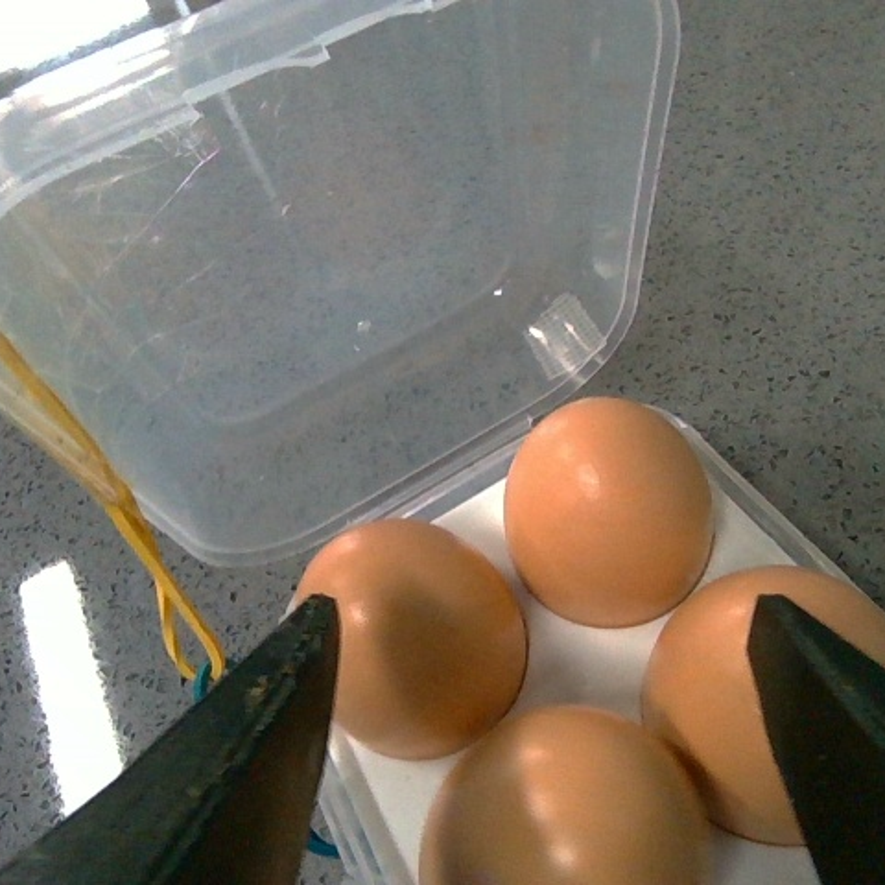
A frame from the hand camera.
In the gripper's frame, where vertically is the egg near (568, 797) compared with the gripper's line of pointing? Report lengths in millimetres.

down by 20

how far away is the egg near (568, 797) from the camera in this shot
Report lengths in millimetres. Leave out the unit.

98

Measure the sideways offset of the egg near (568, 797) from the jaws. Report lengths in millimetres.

right by 5

